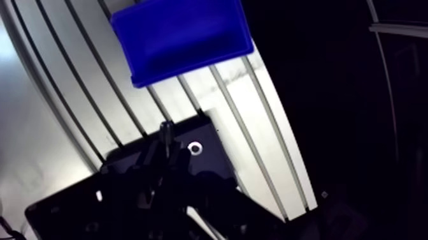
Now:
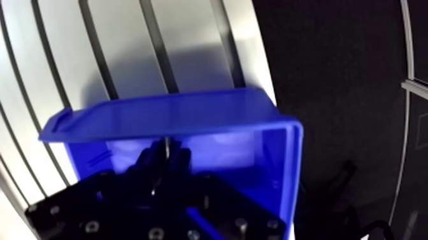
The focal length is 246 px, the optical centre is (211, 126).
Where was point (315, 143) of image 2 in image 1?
[304, 95]
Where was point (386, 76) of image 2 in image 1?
[352, 23]
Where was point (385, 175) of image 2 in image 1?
[378, 115]
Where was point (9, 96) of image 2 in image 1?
[68, 32]
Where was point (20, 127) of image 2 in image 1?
[76, 51]
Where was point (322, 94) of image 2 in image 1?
[298, 50]
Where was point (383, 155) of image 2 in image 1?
[371, 96]
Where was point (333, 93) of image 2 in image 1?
[307, 47]
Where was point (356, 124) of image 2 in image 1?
[336, 71]
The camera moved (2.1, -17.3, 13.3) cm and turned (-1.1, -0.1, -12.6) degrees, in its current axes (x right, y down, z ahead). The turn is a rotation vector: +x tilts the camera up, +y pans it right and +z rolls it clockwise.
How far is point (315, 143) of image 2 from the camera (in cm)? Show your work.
Same point in image 1: (304, 95)
Lens distortion: too large to triangulate
Estimated depth ~ 123.5 cm
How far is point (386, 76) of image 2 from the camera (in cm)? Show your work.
Same point in image 1: (352, 23)
Lens distortion: too large to triangulate
Estimated depth ~ 107.4 cm
